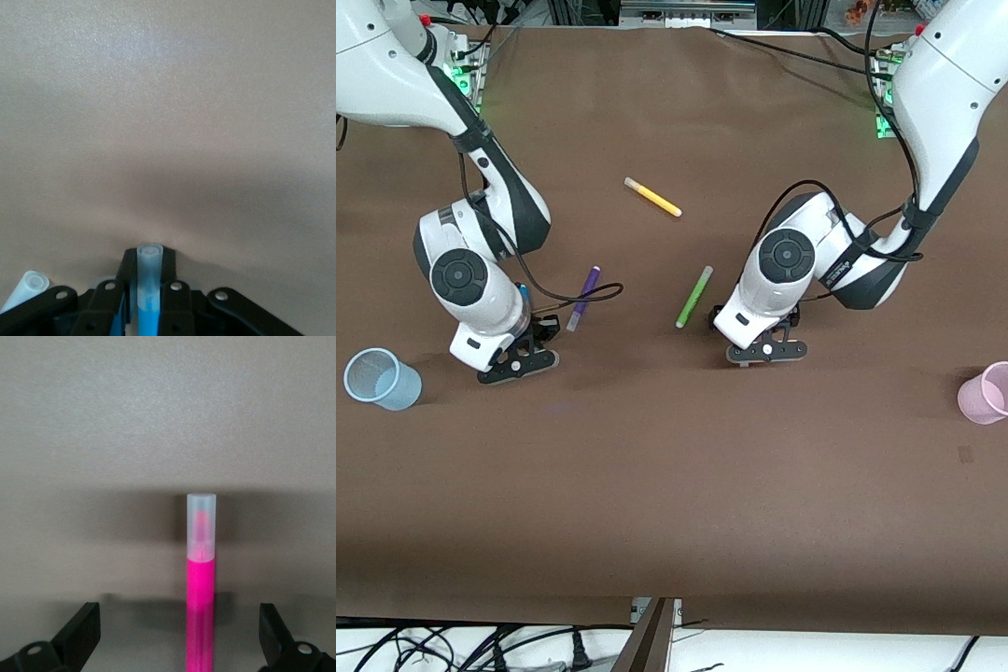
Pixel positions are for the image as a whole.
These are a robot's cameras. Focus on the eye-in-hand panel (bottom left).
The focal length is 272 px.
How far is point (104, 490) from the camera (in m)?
0.14
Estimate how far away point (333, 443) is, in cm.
14.3
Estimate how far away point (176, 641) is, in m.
0.16
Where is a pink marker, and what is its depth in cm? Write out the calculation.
Pixel: (201, 575)
Edges: (186, 582), (214, 582)
Span in the image = 214 − 186 = 28 px
Real span ≈ 1.5 cm
Depth = focal length × real span ÷ span in the image = 272 × 1.5 ÷ 28 = 14.6 cm
